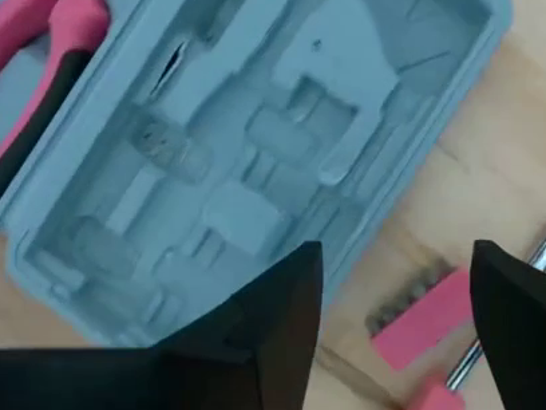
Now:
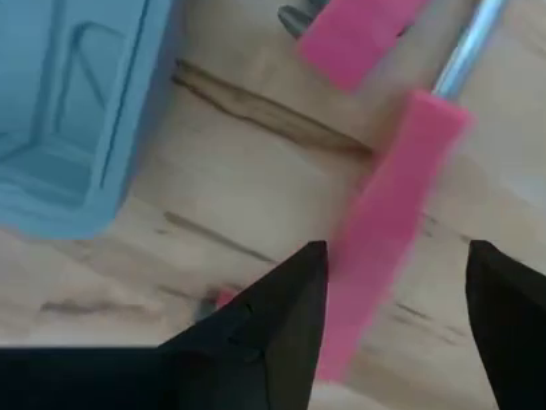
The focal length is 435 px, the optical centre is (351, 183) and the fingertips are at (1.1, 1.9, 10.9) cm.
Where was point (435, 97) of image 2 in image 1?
[447, 389]
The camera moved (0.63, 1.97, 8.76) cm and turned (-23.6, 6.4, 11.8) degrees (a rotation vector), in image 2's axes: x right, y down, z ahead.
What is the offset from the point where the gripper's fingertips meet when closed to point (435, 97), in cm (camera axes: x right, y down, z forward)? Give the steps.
Same point in image 1: (447, 389)
Lens distortion: small
Corrected for the turn = (447, 389) rotated by (23.6, -6.4, -11.8) degrees = (409, 179)
Shift in y = 179 - 97 = 82 px
Pixels from centre = 179 - 183 = -4 px
Depth = (focal length × move down - pixels from centre × move ahead) / shift = (435 × 1.97 - (-4) × 8.76) / 82 = (856.95 - (-35.04)) / 82 = 891.99 / 82 = 10.9 cm
Right of the camera = (x - centre x) × depth / focal length = (435 - 351) × 10.9 / 435 = 2.1 cm
Down from the camera = (y - centre y) × depth / focal length = (97 - 183) × 10.9 / 435 = -2.2 cm
From the fingertips = (right, down, depth) - fingertips = (2.1, -2.2, 10.9) - (1.1, 1.9, 10.9) = (1.0, -4.1, 0.0) cm
Is that point where the fingertips would close? no
